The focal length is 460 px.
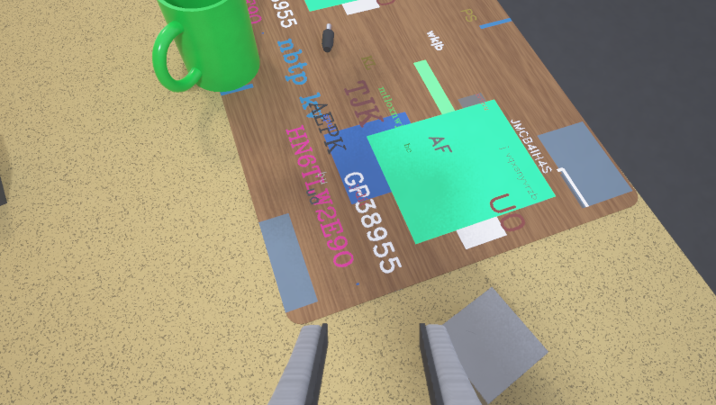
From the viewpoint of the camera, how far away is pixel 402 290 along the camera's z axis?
33.4cm

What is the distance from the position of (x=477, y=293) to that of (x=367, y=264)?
83 mm

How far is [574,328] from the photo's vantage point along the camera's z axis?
32.3 cm

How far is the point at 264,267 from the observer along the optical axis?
341mm

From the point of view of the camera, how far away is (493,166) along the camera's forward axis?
0.384m

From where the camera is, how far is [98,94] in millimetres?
415

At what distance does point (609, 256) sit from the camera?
34.9cm

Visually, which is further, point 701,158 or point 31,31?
point 701,158

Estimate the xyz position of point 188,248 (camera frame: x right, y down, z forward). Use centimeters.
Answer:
(-12.6, 3.5, 34.7)

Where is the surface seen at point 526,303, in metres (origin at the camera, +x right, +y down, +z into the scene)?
(0.121, 0.073, 0.331)

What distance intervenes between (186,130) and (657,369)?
0.400 metres

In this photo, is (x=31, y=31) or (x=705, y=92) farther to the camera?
(x=705, y=92)

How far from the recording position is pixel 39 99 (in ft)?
1.350

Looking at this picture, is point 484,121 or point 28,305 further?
point 484,121

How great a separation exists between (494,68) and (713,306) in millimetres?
260

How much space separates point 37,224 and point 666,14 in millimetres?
2128

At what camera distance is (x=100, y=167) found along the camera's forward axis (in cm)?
37.9
